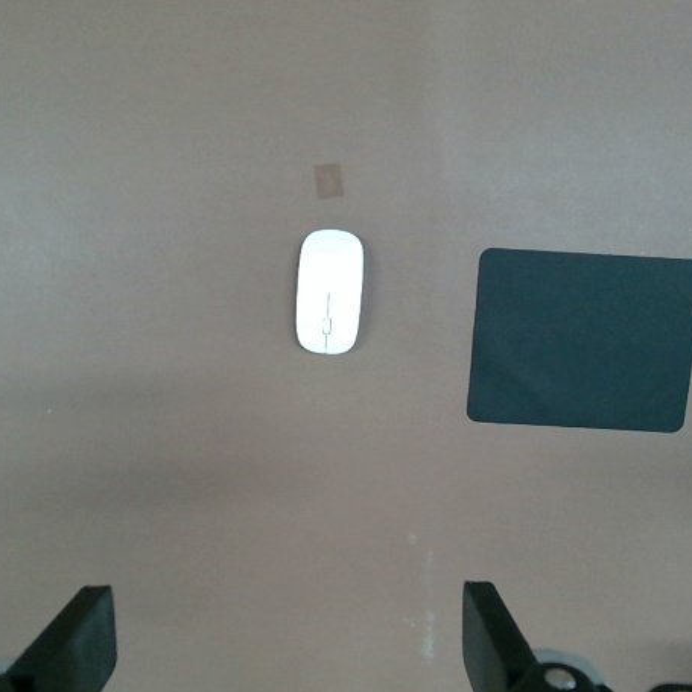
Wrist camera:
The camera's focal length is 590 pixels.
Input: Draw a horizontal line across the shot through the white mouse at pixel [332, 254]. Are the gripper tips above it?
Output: No.
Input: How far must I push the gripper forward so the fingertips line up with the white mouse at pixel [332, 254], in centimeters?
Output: 37.7 cm.
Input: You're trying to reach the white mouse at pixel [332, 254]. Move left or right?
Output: Right.
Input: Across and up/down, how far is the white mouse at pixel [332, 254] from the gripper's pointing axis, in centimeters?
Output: Right: 1.3 cm, up: 13.4 cm.
